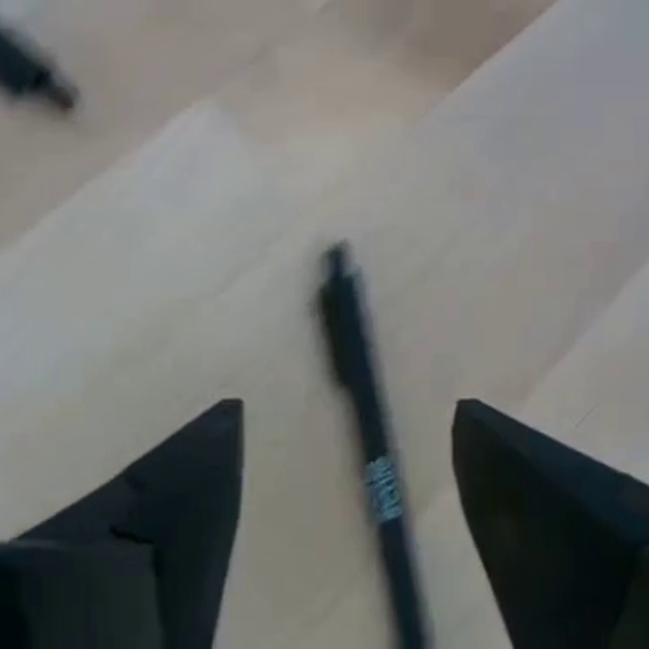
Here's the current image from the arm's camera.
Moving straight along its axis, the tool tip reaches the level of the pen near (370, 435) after 5.9cm.
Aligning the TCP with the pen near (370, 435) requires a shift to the right.
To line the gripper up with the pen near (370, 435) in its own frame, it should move 1.3cm to the right and 3.5cm down.
